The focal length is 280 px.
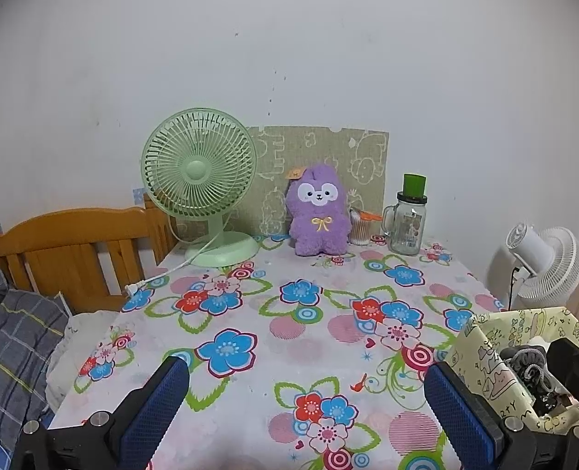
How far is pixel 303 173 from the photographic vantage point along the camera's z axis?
2.193ft

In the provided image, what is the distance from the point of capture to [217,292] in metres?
0.488

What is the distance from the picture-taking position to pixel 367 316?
0.410 meters

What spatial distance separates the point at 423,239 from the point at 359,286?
0.342 m

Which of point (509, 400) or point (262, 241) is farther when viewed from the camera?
point (262, 241)

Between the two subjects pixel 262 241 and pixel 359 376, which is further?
pixel 262 241

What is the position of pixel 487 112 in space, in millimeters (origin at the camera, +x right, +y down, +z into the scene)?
(562, -389, 630)

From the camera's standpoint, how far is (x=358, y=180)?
71.2cm

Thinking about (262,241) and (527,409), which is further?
(262,241)

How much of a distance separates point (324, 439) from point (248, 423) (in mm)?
79

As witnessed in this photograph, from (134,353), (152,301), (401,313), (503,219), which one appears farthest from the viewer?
(503,219)

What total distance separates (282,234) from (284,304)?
32.4 cm

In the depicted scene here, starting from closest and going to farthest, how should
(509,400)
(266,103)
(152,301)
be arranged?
(509,400) < (152,301) < (266,103)

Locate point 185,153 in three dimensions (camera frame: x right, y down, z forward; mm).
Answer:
(-181, -147, 463)

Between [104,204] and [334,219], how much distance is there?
646 millimetres

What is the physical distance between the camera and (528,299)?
60.6cm

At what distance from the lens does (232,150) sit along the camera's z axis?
0.481m

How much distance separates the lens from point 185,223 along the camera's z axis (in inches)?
29.30

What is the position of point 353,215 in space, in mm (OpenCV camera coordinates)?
(153, -49, 674)

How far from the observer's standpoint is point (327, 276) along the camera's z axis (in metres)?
0.534

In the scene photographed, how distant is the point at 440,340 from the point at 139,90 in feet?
2.828

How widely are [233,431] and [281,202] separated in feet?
1.882

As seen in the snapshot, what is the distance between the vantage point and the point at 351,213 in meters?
0.687
